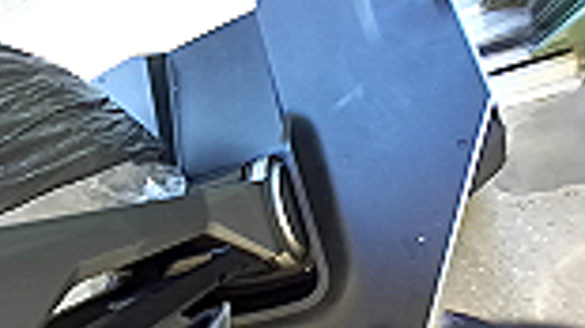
<question>Find the depth of pixel (269, 107). I need it in centimeters. Number only.</question>
<answer>47.5</answer>
<question>Find the depth of pixel (364, 220). I need it in centimeters. Number only.</question>
<answer>38.9</answer>
<question>Find the depth of pixel (500, 250). I need it in centimeters. Number only.</question>
<answer>60.9</answer>
